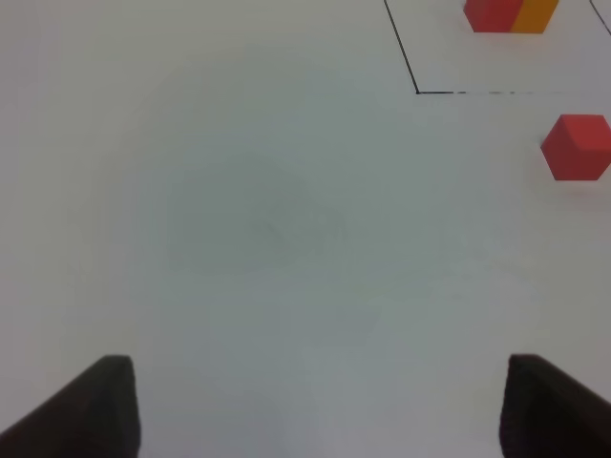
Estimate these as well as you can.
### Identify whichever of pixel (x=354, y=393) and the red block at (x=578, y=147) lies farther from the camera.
red block at (x=578, y=147)

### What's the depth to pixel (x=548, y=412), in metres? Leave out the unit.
0.103

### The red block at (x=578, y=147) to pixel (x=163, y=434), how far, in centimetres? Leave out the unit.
37.1

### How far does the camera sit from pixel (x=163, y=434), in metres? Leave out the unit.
0.340

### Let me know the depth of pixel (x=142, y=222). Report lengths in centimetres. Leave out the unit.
43.0

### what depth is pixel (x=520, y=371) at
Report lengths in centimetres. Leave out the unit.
11.4

